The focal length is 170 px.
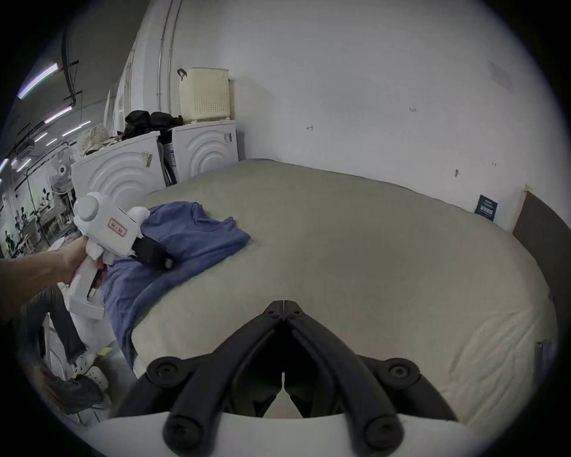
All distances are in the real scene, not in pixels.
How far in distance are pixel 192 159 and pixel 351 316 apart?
3.913 ft

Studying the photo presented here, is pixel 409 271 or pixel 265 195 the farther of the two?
pixel 265 195

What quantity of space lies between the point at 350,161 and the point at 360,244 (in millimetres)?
797

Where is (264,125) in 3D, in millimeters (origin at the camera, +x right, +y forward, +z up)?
(-169, 1177, 819)

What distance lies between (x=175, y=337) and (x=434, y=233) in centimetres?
68.6

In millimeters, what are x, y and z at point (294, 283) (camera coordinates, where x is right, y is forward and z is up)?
(16, 280, -94)

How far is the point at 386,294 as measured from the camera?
0.25 m

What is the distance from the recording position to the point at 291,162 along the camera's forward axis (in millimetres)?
1210

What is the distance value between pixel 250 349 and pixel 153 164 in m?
1.11

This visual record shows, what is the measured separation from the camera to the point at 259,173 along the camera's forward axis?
886 mm

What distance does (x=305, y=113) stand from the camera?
0.97 metres

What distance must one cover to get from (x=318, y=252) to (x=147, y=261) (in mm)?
336

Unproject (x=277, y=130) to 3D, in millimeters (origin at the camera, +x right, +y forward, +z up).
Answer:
(-60, 1140, 747)

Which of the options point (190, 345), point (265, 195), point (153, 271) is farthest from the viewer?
point (265, 195)

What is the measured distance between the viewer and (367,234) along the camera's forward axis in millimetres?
396

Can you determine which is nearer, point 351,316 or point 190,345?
point 190,345

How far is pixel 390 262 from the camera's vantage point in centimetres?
31.1

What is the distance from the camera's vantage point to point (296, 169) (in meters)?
0.99

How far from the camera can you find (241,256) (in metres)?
0.34

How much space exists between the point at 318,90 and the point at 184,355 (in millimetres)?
1306

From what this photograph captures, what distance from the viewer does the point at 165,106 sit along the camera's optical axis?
1.18 meters

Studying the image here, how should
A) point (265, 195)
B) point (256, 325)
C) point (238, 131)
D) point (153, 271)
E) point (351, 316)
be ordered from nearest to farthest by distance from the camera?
point (256, 325), point (351, 316), point (153, 271), point (265, 195), point (238, 131)

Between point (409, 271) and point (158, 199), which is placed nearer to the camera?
point (409, 271)
